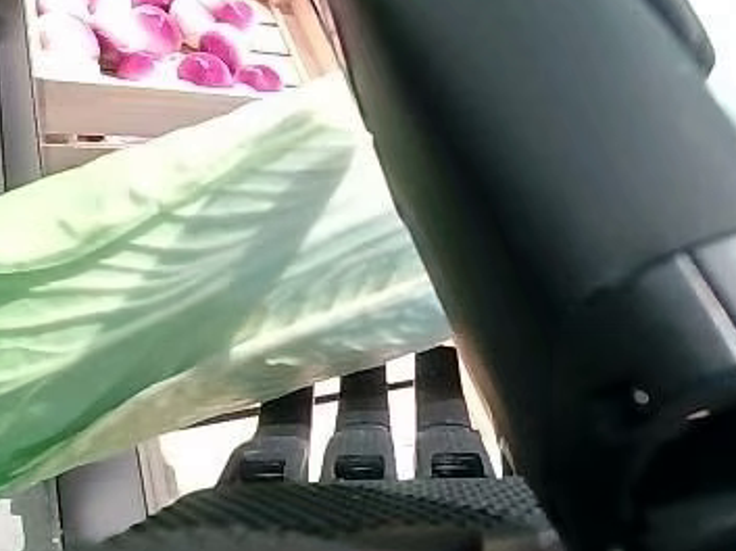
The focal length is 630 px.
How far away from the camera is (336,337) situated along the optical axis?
141 mm

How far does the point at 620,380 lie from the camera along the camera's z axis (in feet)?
0.17

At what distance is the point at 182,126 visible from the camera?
64.7cm

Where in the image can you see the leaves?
(78,316)

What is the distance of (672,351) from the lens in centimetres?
4.8

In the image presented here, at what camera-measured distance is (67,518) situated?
0.79m

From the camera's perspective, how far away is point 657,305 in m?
0.05
